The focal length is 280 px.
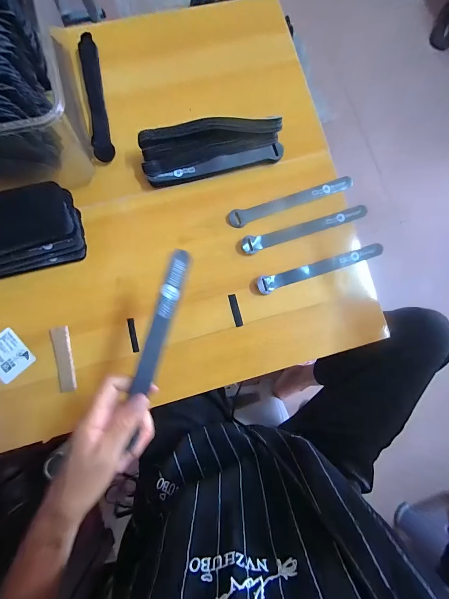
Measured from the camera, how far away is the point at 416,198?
4.762ft

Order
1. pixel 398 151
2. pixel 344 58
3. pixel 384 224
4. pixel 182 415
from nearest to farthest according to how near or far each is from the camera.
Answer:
pixel 182 415
pixel 384 224
pixel 344 58
pixel 398 151

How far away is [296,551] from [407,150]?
1.758 metres

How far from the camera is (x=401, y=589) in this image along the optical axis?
19.6 centimetres

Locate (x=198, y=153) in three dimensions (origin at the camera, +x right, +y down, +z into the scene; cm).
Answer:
(-3.5, -20.7, 39.4)

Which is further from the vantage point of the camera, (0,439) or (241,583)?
(0,439)

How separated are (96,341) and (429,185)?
5.678 ft

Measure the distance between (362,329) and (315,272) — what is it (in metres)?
0.105

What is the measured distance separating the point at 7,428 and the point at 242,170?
60.6 cm

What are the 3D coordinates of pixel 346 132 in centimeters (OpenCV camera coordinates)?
(42.0, -57.0, 92.7)

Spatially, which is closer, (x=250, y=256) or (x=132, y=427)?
(x=132, y=427)

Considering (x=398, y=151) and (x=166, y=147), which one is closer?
(x=166, y=147)

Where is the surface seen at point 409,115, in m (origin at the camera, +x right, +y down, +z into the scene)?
(0.897, -0.886, 1.294)

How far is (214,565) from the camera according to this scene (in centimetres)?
22.7

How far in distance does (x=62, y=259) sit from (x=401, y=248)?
3.072 feet

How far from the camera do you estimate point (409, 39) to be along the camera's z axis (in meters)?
1.103

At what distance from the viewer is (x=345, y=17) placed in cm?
115.7

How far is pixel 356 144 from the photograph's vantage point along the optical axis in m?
0.918

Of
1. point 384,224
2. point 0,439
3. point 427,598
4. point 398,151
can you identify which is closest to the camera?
point 427,598

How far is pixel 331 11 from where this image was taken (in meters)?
1.155

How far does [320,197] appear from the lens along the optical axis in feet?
1.376

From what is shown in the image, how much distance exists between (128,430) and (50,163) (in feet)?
1.218

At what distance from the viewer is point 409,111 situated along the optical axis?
4.210 ft
